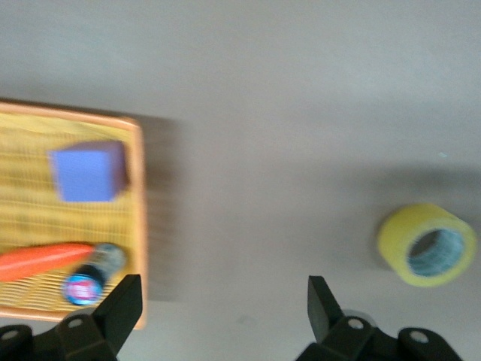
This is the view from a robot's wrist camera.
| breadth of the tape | 12 centimetres |
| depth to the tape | 44 centimetres |
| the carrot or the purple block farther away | the carrot |
